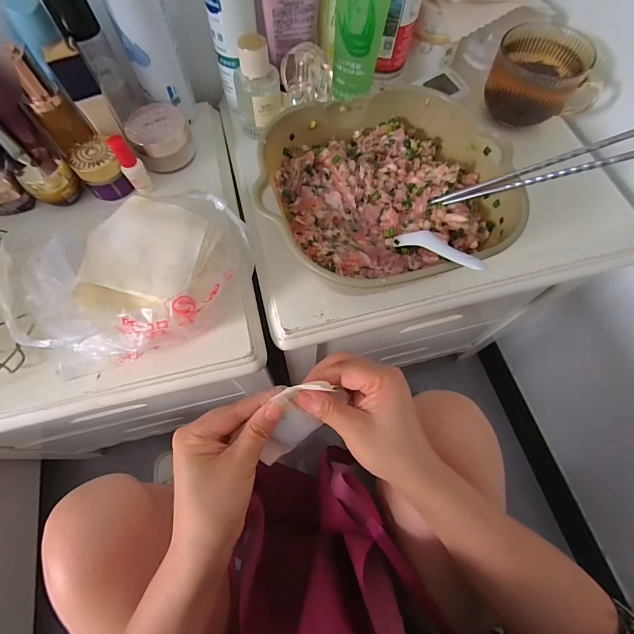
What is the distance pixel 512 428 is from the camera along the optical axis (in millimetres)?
780

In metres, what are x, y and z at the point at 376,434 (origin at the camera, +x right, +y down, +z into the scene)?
(0.042, 0.085, 0.249)

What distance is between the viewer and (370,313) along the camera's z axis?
352 mm

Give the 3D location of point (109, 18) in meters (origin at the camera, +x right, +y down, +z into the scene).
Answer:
(-0.210, -0.301, 0.341)

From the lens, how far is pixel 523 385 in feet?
2.407

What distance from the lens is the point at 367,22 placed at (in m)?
0.360

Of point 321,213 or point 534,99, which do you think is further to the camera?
point 534,99

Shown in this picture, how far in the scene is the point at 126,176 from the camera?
0.379m

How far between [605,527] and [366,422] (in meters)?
0.669

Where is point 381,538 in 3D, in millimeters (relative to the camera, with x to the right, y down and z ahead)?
(64, 222, 348)

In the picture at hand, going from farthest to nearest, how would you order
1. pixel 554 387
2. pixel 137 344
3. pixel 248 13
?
pixel 554 387 → pixel 248 13 → pixel 137 344

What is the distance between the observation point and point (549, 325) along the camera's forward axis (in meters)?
0.643

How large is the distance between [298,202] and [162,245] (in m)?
0.139

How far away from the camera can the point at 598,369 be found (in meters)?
0.566

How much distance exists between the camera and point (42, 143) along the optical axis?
379 millimetres

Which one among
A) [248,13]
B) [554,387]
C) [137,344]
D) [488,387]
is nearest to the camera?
[137,344]

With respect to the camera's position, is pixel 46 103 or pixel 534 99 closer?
pixel 46 103

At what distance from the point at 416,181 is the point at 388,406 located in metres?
0.229

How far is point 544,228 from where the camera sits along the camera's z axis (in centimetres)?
38.3

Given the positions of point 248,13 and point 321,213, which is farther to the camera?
point 248,13

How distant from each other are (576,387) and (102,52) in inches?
33.09

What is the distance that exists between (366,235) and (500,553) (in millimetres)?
278

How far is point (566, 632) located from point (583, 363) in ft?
1.505
